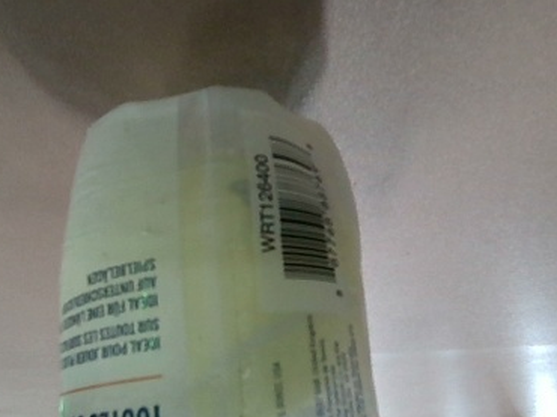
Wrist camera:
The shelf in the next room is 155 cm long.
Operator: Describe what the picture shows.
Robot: A translucent, yellow-green plastic container with a barcode label and printed text sits on a plain, light surface, with a dark, blurry shape at the top.
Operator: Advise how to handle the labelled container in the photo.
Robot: Grip it gently around its sides so the plastic doesn't get crushed.
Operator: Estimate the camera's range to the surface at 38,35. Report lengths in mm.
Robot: ~140mm
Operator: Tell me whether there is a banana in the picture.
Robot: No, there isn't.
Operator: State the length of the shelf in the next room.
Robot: 155 cm
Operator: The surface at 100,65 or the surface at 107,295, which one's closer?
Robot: The surface at 107,295
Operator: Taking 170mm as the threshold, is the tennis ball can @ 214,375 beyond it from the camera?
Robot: No
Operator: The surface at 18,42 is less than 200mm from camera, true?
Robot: Yes
